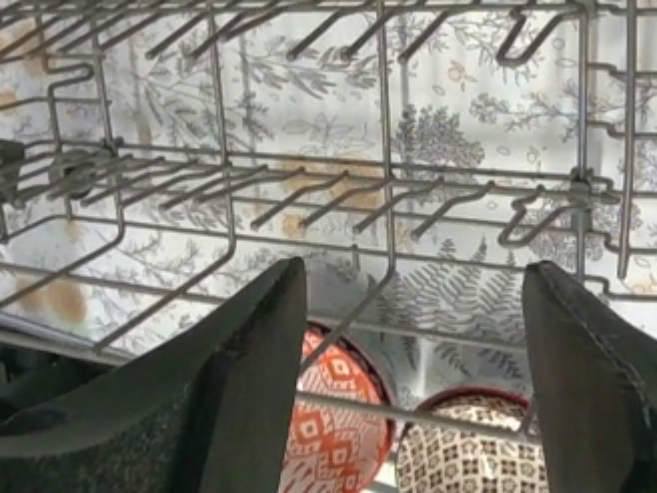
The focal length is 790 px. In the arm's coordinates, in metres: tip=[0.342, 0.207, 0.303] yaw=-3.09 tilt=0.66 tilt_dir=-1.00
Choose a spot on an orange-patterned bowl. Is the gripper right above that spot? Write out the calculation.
Orange-patterned bowl: pixel (339, 447)
Spot straight below the gripper: (620, 19)
Error right in the picture ≈ -0.154 m
Error up in the picture ≈ -0.279 m
Picture right, in the arm's axes = (cos(yaw), sin(yaw)) = (cos(-3.09), sin(-3.09)) = (-0.999, -0.052)
Picture up, in the arm's axes = (-sin(yaw), cos(yaw)) = (0.052, -0.999)
Move = error right * picture right + error up * picture up = -0.154 * (-0.999, -0.052) + (-0.279) * (0.052, -0.999) = (0.139, 0.287) m
Goal = tip + move = (0.342, 0.207) + (0.139, 0.287) = (0.481, 0.494) m
Distance to move = sqrt(0.139^2 + 0.287^2) = 0.319 m
Lined up (within 0.02 m)? 0.319 >= 0.02, so no
